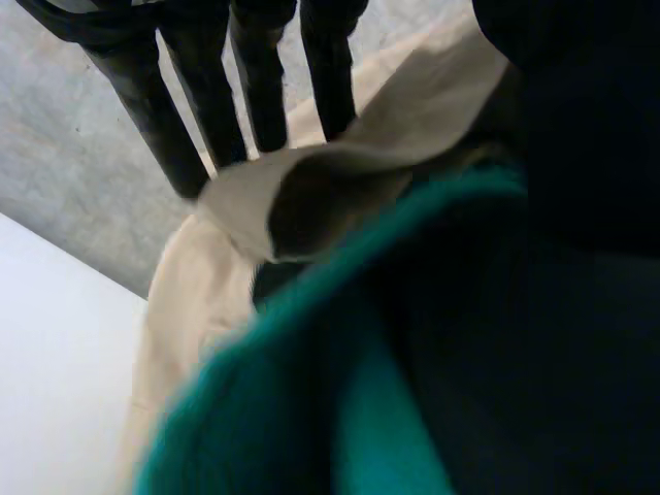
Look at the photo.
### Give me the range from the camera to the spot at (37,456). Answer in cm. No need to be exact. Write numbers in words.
Thirty-one centimetres.

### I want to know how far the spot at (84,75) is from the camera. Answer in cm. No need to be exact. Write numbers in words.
Forty-two centimetres.

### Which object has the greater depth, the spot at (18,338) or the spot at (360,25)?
The spot at (360,25).

